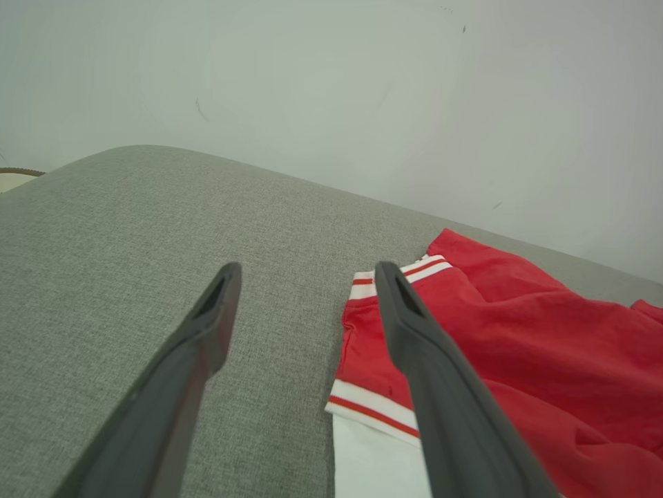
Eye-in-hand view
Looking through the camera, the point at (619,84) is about 51 centimeters away.
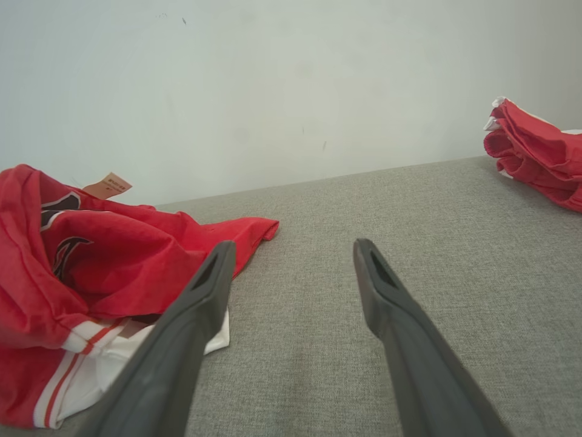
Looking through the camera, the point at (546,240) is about 20 centimeters away.
